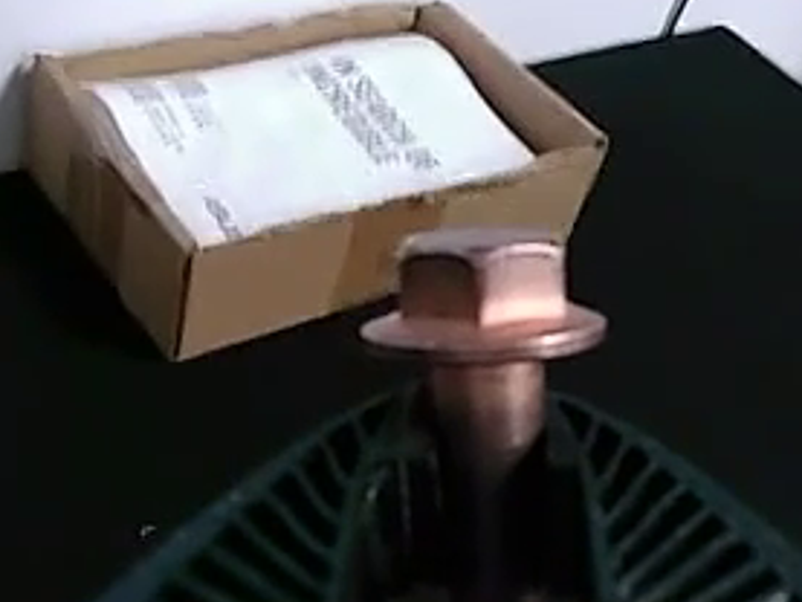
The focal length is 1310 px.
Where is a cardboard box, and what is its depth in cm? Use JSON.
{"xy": [198, 296], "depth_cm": 40.8}
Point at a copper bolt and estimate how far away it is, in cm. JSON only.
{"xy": [487, 316], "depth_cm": 11.7}
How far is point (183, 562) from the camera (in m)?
0.097
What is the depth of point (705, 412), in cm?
49.7
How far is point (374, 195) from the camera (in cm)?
47.1
